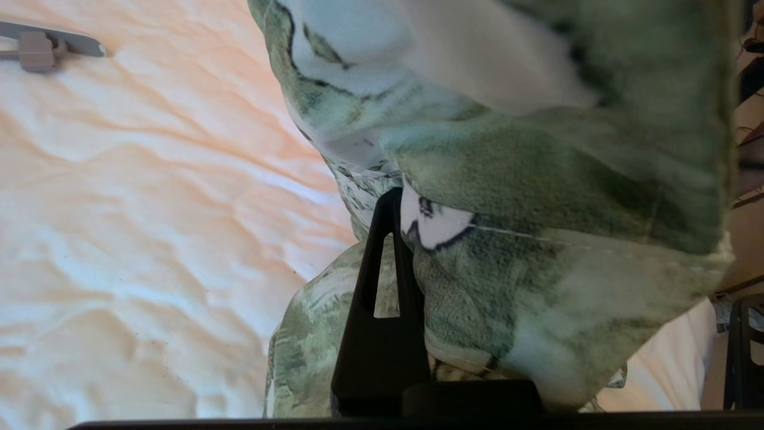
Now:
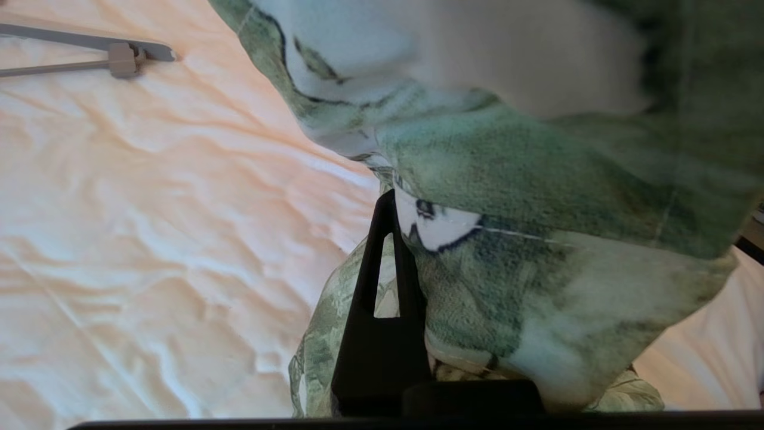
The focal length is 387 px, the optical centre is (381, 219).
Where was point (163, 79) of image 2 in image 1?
[90, 77]
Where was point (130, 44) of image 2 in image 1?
[47, 34]
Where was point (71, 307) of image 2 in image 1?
out of view
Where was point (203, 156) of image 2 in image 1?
[137, 166]
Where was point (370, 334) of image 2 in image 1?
on the gripper
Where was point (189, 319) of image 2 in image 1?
[116, 359]
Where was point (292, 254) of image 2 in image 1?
[241, 279]
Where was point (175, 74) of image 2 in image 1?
[104, 72]
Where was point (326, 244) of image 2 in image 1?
[279, 267]
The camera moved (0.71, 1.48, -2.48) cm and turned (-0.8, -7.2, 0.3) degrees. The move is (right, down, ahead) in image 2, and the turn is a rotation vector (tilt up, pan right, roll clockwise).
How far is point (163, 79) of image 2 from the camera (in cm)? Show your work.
Match in image 1: (90, 77)
Lens distortion: small
With the camera's turn undone = (90, 77) rotated by (0.8, 7.2, -0.3) degrees = (158, 84)
Disparity in x = 158 - 163 = -5 px, too small to triangulate
Depth by eye ≈ 47.4 cm
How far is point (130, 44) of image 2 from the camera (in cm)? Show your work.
Match in image 1: (47, 34)
Lens distortion: small
With the camera's turn undone = (47, 34) rotated by (0.8, 7.2, -0.3) degrees = (121, 46)
Disparity in x = 121 - 130 = -9 px, too small to triangulate
Depth by eye ≈ 47.7 cm
